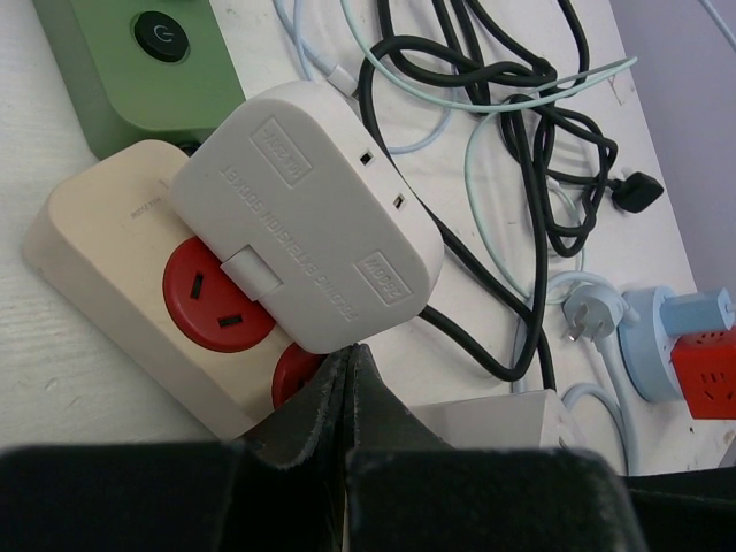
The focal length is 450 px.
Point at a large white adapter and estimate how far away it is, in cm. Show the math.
Location: (311, 219)
Endpoints: (229, 118), (396, 325)
Apparent size = √((396 − 229)² + (325 − 118)²) = 266 px
Physical size ≈ 6.4 cm
Depth = focal length × physical size ÷ apparent size = 450 × 6.4 ÷ 266 = 10.8 cm
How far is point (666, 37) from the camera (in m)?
0.593
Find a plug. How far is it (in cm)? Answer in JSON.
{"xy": [635, 192], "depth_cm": 41.4}
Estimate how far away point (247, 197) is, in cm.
10.8
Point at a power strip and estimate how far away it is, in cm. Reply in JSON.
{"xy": [108, 240], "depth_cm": 11.3}
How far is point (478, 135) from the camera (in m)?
0.301
